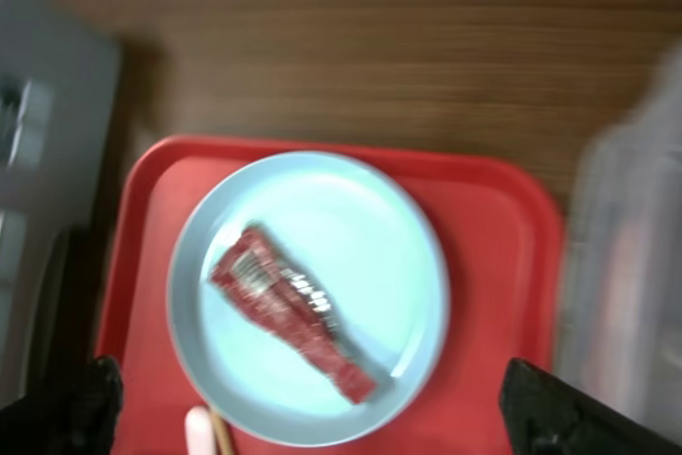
Is the gripper going to be short of the red rectangular snack wrapper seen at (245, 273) even after moving 130mm in the direction it points? Yes or no?
Yes.
Figure out whether the plate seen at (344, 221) lies left or right of the hand. Reply in plain English.
Easy: right.
Which way must you shift to be aligned with the red rectangular snack wrapper: left or right? Reply in plain English.
For the red rectangular snack wrapper, it's left.
Would the hand remain short of the plate following a 400mm forward move along its axis? Yes or no?
No.
